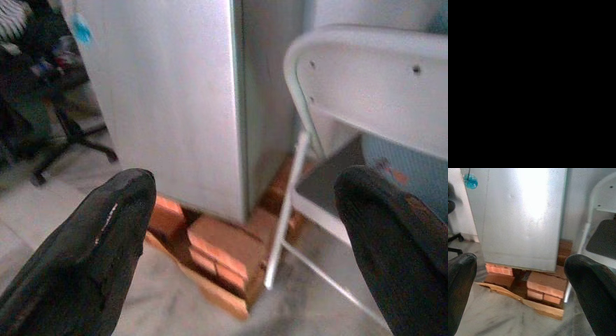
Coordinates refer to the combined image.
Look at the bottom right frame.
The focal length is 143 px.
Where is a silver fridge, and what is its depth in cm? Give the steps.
Position in the image: (519, 216)
Opposite edges: (471, 210), (560, 220)
Span in pixels = sqrt((560 - 471)**2 + (220 - 210)**2) = 90 px
Physical span ~ 45.9 cm
Depth = focal length * physical span / span in pixels = 143 * 45.9 / 90 = 72.9 cm
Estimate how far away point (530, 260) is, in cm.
82.3
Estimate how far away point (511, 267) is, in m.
0.91
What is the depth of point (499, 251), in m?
0.87
